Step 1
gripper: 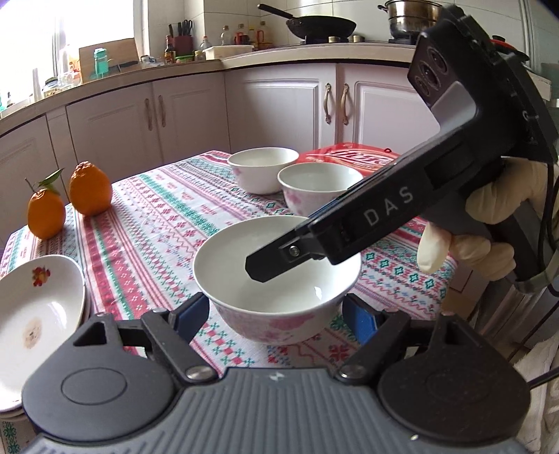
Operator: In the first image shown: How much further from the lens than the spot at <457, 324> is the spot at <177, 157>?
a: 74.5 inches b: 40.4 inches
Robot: b
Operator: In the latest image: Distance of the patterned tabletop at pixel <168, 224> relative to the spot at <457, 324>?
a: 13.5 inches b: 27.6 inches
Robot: a
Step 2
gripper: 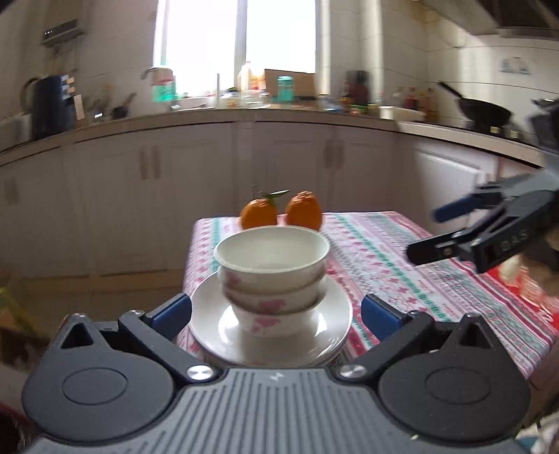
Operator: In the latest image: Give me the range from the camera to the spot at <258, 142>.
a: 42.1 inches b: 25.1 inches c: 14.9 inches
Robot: a
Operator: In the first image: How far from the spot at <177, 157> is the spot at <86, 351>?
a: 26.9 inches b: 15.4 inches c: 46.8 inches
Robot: c
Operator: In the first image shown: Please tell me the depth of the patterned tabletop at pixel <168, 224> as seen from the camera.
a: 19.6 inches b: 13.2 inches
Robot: b
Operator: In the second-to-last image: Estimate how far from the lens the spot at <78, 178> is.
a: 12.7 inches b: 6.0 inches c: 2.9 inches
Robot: a
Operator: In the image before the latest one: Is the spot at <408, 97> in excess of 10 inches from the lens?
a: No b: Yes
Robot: b
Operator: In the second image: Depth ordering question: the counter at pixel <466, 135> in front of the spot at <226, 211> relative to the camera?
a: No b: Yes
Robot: b
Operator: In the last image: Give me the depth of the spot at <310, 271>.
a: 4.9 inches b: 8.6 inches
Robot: b
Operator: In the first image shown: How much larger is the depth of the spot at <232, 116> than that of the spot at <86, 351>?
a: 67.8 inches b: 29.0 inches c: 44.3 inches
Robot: c
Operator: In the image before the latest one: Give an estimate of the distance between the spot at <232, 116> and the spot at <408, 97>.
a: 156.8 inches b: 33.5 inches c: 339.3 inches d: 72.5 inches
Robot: b
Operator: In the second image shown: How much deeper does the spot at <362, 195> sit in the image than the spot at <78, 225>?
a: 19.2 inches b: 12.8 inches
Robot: b
